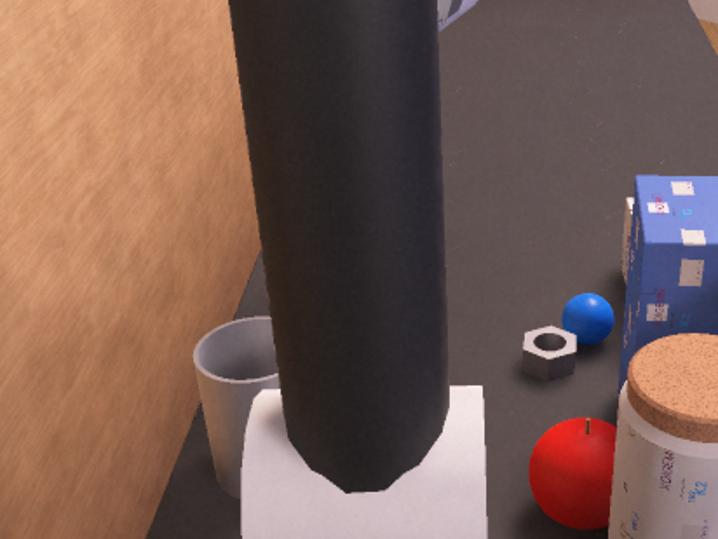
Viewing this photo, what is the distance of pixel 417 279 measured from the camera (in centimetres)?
31.0

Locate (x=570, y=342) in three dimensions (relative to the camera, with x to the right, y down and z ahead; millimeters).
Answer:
(158, 54, 750)

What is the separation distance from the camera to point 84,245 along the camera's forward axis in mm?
1025

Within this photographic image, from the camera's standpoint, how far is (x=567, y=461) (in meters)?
0.584

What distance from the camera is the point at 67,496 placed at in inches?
38.33

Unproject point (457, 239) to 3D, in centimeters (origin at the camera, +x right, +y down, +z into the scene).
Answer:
(9.1, -2.7, 94.2)

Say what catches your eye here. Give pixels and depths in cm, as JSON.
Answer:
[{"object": "jar", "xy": [692, 482], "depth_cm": 47.8}, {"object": "ball", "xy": [588, 318], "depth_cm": 75.7}, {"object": "nut", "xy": [549, 353], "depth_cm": 74.1}]

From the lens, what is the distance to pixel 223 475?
661mm

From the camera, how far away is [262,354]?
0.684m

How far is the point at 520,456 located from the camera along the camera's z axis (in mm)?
676

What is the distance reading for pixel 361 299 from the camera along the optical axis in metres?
0.304
